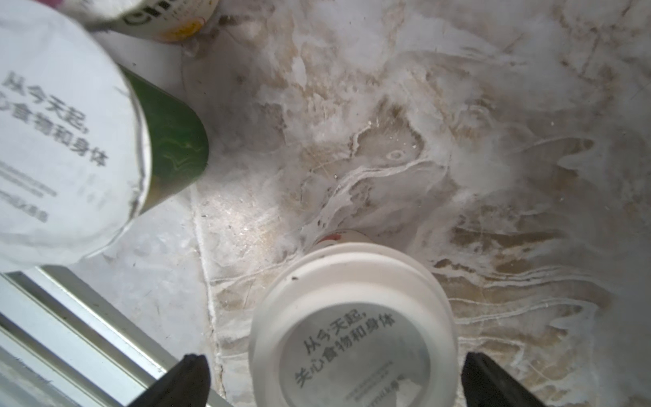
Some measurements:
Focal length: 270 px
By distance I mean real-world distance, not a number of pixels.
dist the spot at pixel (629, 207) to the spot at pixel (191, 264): 25.6 centimeters.
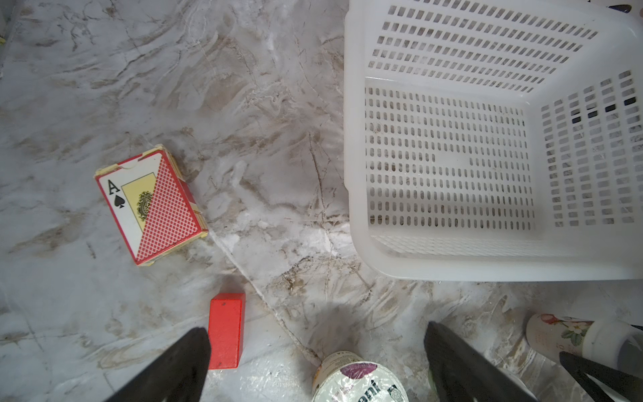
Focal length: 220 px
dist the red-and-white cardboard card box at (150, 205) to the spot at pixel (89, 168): 8.0 centimeters.
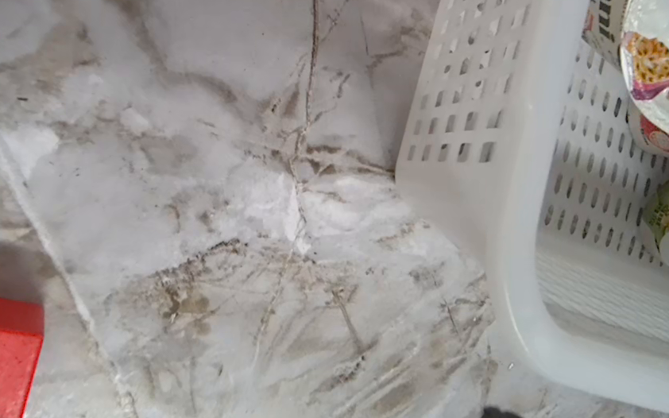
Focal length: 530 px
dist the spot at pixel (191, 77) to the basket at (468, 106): 10.0 centimeters.
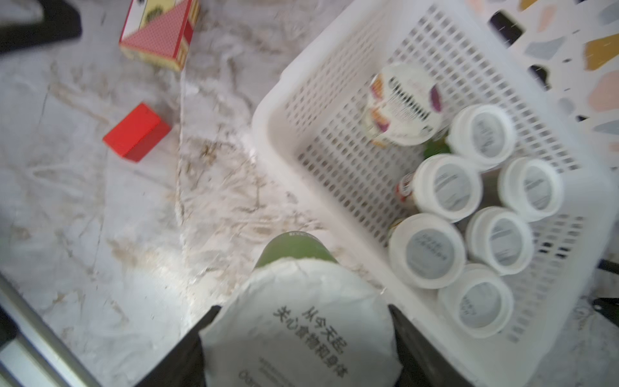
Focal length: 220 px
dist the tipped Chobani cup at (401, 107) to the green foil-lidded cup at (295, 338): 25.8 centimeters.
